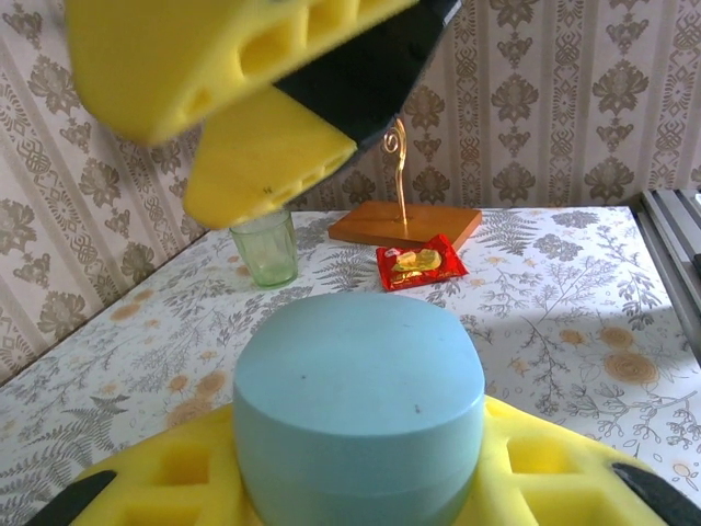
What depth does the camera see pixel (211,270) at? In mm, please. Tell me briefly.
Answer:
I'd say 667mm.
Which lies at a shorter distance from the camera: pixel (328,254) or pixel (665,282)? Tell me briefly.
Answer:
pixel (665,282)
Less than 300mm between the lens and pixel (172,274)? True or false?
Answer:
false
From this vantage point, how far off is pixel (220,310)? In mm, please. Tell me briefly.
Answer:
Around 561mm.
